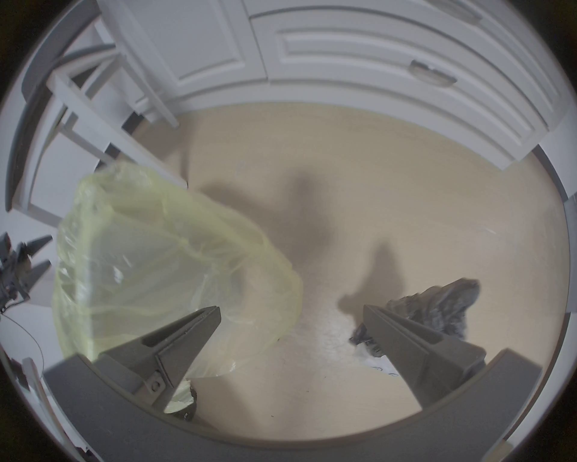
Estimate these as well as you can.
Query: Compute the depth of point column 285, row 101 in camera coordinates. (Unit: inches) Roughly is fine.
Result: 16 inches
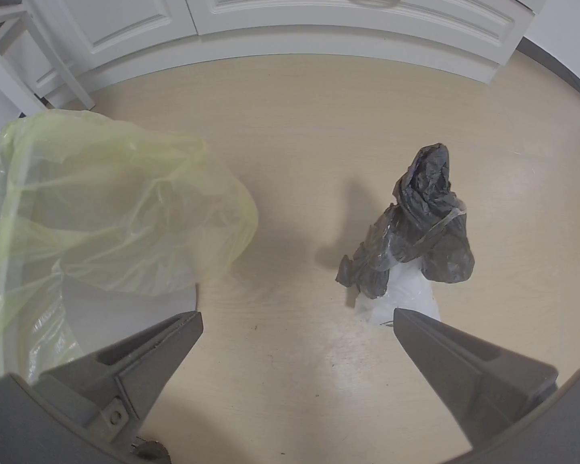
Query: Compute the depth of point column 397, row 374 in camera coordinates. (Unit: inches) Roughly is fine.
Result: 9 inches
